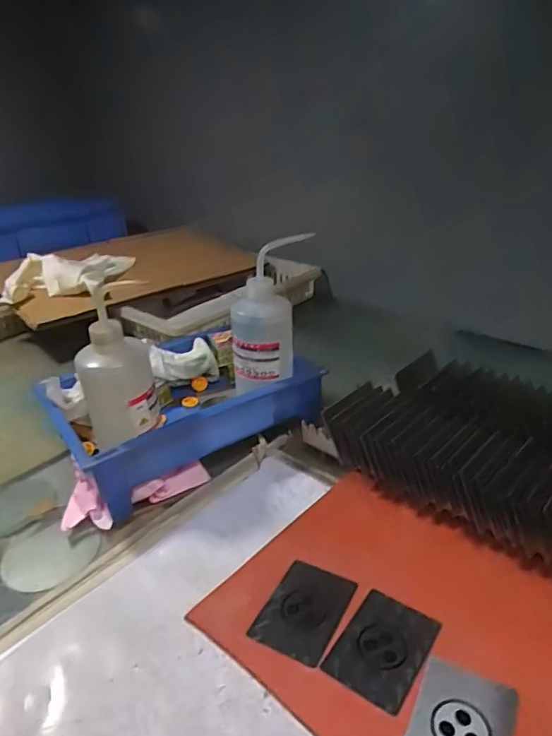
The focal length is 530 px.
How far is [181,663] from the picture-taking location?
0.419 m

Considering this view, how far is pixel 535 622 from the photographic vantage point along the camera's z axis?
1.407ft

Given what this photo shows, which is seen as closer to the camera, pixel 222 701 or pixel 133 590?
pixel 222 701

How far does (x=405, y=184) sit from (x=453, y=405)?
59.0 cm

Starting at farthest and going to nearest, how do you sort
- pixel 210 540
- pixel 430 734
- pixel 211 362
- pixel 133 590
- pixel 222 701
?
pixel 211 362
pixel 210 540
pixel 133 590
pixel 222 701
pixel 430 734

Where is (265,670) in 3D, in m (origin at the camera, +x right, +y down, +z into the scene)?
(-0.008, 0.229, 0.404)

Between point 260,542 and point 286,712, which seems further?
point 260,542

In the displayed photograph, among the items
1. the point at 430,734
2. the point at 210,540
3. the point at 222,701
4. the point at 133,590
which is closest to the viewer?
the point at 430,734

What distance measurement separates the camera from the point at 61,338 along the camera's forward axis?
3.376ft

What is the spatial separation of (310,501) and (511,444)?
212 mm

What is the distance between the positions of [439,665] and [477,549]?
13.2 cm

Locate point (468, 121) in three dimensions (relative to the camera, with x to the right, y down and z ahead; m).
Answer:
(0.298, -0.382, 0.825)

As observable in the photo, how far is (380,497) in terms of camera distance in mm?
562

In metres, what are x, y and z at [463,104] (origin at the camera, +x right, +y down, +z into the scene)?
(0.288, -0.403, 0.818)

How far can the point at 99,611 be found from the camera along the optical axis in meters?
0.466

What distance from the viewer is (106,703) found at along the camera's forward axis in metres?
0.392

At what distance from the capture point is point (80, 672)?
1.359 feet

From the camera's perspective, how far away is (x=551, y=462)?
462 millimetres

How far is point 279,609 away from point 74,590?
196 mm

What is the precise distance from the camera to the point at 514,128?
811mm

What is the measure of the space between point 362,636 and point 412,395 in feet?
0.863

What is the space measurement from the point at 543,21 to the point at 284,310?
1.737 ft

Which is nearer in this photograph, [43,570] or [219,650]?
[219,650]
